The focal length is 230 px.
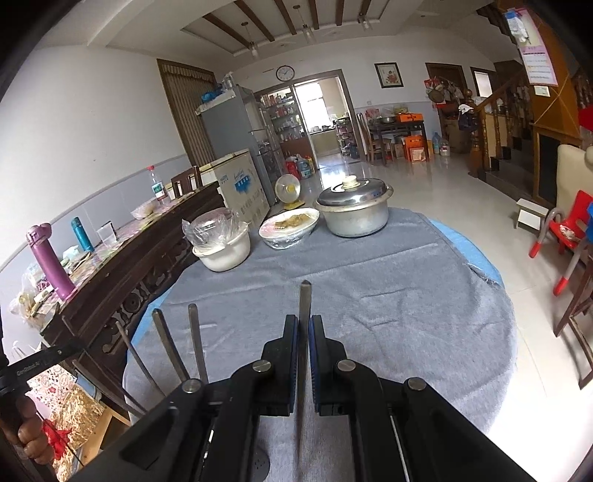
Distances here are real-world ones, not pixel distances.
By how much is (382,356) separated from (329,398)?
0.261m

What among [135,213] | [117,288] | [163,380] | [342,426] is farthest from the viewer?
[135,213]

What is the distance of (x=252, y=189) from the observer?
7.983ft

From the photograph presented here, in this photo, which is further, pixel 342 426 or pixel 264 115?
pixel 264 115

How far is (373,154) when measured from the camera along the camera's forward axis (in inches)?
154.29

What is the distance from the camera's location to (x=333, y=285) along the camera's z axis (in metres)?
0.455

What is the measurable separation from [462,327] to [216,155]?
332.1cm

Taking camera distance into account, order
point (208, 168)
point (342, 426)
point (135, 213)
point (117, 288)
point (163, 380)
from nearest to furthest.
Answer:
point (342, 426)
point (163, 380)
point (117, 288)
point (135, 213)
point (208, 168)

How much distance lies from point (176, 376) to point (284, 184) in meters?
2.564

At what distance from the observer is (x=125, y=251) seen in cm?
51.3

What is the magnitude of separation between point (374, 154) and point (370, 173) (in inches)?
41.40

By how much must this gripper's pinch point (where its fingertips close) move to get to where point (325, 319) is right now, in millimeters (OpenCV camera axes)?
(43, 64, 254)

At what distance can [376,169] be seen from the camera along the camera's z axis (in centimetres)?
342.2

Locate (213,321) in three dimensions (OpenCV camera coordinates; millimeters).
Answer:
(-190, 130, 460)

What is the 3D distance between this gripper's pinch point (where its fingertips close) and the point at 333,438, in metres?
0.198

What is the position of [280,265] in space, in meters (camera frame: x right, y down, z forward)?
(-0.052, 0.010, 0.573)

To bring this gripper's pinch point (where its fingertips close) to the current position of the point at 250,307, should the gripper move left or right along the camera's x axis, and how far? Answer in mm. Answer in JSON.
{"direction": "left", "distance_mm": 108}

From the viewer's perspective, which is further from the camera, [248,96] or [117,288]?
[248,96]

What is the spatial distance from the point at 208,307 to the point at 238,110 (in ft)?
9.465

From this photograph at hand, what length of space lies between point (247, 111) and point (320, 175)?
6.240 feet

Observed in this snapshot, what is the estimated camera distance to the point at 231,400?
61 mm

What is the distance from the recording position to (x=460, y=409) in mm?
180

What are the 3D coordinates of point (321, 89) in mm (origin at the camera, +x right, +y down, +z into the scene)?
(425, -3564, 3734)

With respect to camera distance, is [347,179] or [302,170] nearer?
[347,179]

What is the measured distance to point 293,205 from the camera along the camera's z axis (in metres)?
2.857

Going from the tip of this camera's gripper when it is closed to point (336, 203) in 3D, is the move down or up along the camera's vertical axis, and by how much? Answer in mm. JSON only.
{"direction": "up", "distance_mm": 180}

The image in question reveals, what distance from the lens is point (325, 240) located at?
61.9cm
